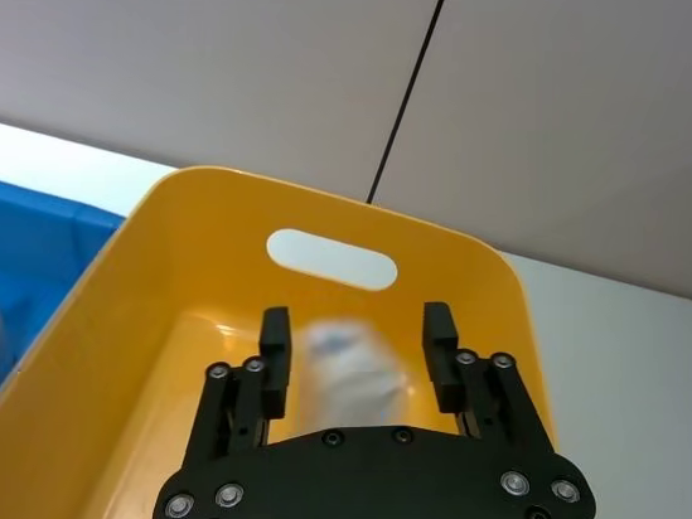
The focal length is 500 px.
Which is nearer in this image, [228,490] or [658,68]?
[228,490]

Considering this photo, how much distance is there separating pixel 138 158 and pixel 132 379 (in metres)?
0.257

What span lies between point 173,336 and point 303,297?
3.26 inches

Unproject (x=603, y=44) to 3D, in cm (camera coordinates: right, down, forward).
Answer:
(18.1, -15.1, 34.8)

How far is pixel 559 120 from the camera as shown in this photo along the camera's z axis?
1.287 feet

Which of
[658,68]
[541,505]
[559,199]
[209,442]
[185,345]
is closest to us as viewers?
[541,505]

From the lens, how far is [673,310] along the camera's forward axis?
0.466m

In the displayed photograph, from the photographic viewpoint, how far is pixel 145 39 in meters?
0.369

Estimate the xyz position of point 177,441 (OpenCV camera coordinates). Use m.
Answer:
(-0.091, 0.098, 0.262)

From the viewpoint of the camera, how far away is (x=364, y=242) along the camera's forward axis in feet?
0.898

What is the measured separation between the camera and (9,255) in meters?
0.301

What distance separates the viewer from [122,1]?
13.83 inches

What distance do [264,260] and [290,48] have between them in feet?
0.574

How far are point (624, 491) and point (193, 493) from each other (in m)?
0.317

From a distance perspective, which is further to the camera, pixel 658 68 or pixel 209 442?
pixel 658 68

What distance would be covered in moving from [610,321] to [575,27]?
0.793ft

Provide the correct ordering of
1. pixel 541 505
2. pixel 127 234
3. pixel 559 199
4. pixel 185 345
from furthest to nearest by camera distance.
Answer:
pixel 559 199
pixel 185 345
pixel 127 234
pixel 541 505

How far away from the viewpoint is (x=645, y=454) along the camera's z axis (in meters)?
0.341

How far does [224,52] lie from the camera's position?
0.374m

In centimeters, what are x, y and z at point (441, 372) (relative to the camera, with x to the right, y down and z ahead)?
(3.0, 3.6, 15.6)

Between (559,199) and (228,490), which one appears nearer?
(228,490)

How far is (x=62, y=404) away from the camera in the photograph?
185mm

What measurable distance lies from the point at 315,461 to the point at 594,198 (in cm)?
41.1
